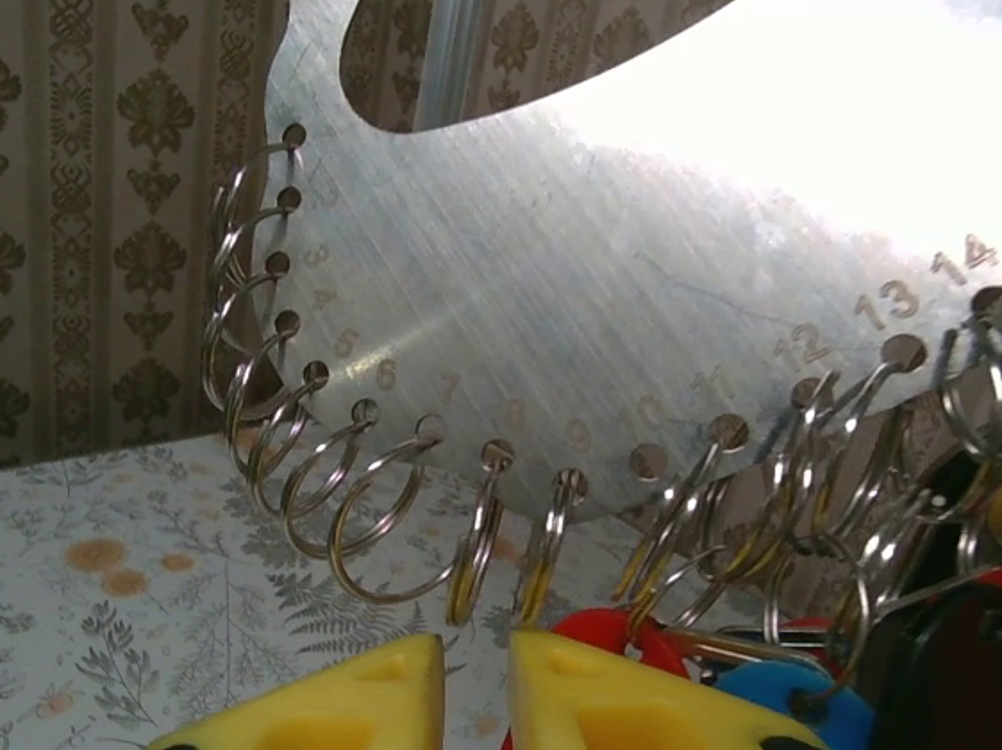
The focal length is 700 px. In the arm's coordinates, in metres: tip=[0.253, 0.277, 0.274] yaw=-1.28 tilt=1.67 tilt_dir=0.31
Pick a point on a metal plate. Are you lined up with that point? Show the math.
Metal plate: pixel (597, 268)
Where the gripper would land, going straight down: (478, 663)
Offset right in the image ≈ 0.005 m
Offset up in the image ≈ 0.010 m
Image right, in the arm's axes = (cos(yaw), sin(yaw)) = (cos(-1.28), sin(-1.28)) = (0.287, -0.958)
Image up, in the arm's axes = (-sin(yaw), cos(yaw)) = (0.958, 0.287)
Move = offset right × image right + offset up × image up = 0.005 × (0.287, -0.958) + 0.010 × (0.958, 0.287) = (0.011, -0.002) m
Goal = tip + move = (0.253, 0.277) + (0.011, -0.002) = (0.264, 0.275) m
Distance to move = √(0.011² + (-0.002)²) = 0.011 m
Lined up (within 0.02 m)? 0.011 < 0.02, so yes
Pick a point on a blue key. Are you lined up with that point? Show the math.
Blue key: pixel (840, 720)
Where the gripper would land, going straight down: (478, 663)
Offset right in the image ≈ 0.040 m
Offset up in the image ≈ -0.013 m
Image right, in the arm's axes = (cos(yaw), sin(yaw)) = (cos(-1.28), sin(-1.28)) = (0.287, -0.958)
Image up, in the arm's axes = (-sin(yaw), cos(yaw)) = (0.958, 0.287)
Move = offset right × image right + offset up × image up = 0.040 × (0.287, -0.958) + (-0.013) × (0.958, 0.287) = (-0.001, -0.042) m
Goal = tip + move = (0.253, 0.277) + (-0.001, -0.042) = (0.252, 0.235) m
Distance to move = √((-0.001)² + (-0.042)²) = 0.042 m
Lined up (within 0.02 m)? 0.042 ≥ 0.02, so no
